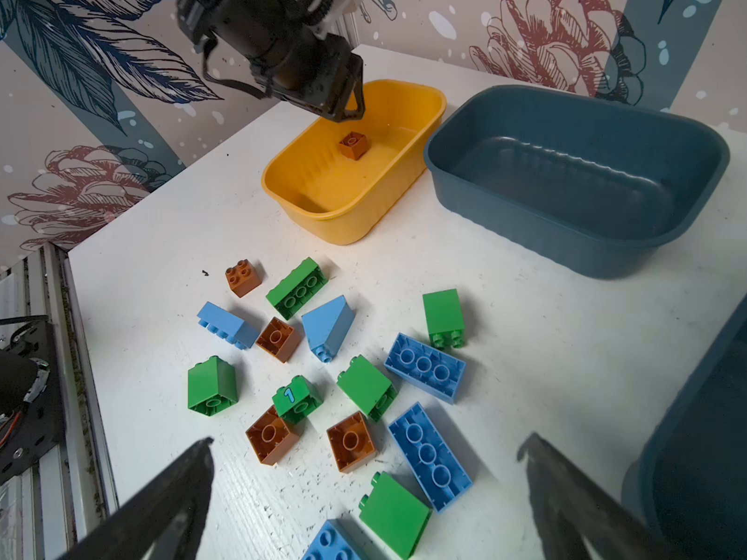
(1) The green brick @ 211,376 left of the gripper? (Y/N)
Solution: Y.
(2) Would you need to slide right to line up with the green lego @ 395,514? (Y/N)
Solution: Y.
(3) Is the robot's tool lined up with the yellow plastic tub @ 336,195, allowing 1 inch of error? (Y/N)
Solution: N.
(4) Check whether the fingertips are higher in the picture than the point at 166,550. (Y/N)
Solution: Y.
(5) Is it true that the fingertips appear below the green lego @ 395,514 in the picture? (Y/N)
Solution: N.
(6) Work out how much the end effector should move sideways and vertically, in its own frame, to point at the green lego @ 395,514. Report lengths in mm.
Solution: 18 right, then 142 down
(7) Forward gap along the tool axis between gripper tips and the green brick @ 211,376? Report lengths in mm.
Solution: 171
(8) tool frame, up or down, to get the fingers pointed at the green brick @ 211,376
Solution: down
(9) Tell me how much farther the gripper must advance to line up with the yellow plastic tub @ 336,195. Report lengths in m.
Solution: 0.386
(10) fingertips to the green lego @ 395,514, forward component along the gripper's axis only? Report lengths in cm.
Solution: 5.9
